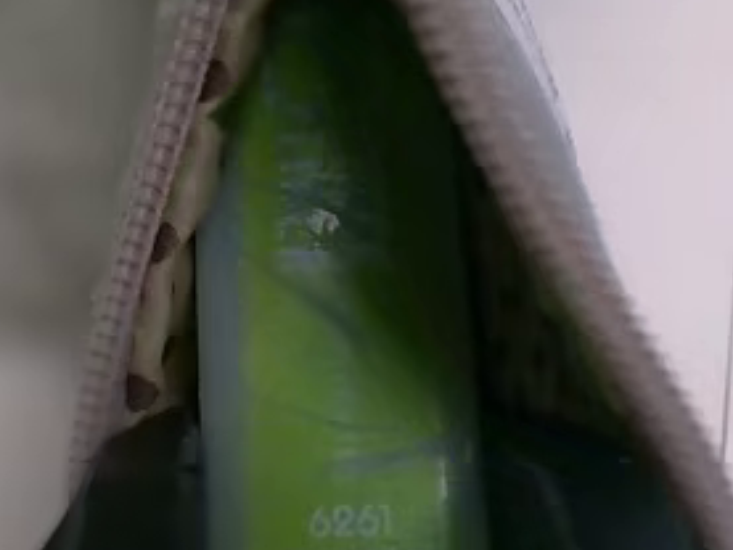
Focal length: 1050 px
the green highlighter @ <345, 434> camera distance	3.4 inches
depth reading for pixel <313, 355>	3.5 inches
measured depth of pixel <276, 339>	3.5 inches
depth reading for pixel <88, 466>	3.3 inches
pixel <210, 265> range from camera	3.6 inches
